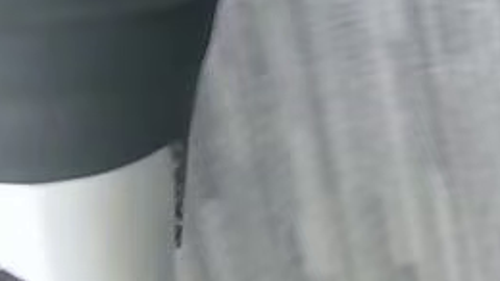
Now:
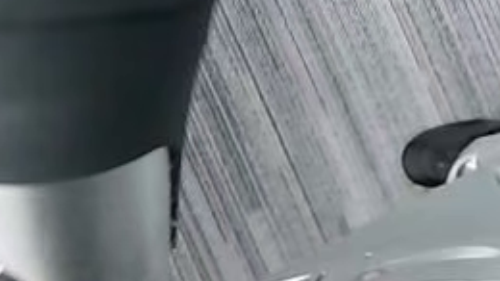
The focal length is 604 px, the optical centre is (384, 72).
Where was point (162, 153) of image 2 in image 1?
on the gripper
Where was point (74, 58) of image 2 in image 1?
on the gripper
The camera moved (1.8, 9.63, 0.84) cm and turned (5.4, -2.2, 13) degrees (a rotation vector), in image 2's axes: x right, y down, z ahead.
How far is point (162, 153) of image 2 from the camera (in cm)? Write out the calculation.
Same point in image 1: it moves with the camera, so can't triangulate
Depth by eye ≈ 6.8 cm
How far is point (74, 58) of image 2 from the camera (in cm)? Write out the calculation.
Same point in image 1: it moves with the camera, so can't triangulate
Depth by eye ≈ 5.4 cm
